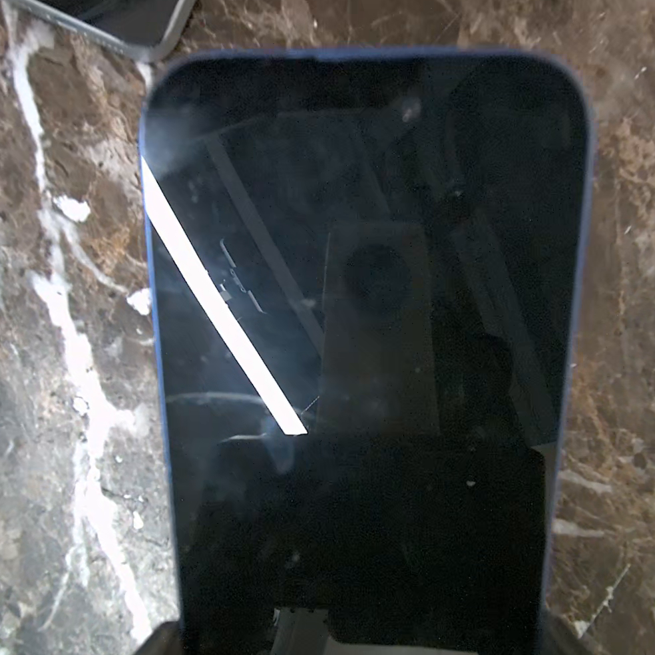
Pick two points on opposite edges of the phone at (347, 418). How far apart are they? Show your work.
Real size ≈ 6.9 cm
Edges: (164, 419), (561, 418)
Apparent size = √((561 − 164)² + (419 − 418)²) = 397 px
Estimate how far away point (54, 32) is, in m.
0.16
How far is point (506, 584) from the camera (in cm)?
8.5
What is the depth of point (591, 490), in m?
0.17
